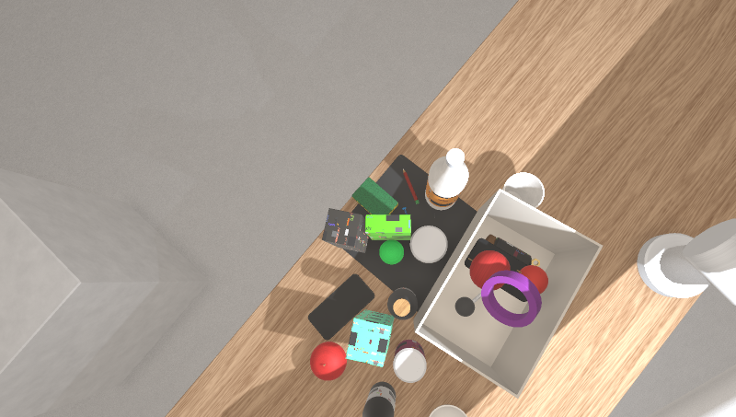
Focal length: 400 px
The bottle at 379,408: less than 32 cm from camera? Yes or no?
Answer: No
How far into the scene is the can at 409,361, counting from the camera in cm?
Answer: Approx. 78.7 cm
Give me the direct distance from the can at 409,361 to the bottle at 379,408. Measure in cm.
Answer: Approx. 10.3 cm
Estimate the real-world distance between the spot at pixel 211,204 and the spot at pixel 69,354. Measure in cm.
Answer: Approx. 81.0 cm
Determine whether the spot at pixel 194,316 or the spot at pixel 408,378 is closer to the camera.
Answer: The spot at pixel 408,378
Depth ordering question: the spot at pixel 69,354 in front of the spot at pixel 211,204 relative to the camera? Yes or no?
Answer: Yes
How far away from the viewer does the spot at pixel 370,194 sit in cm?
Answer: Approx. 95.0 cm
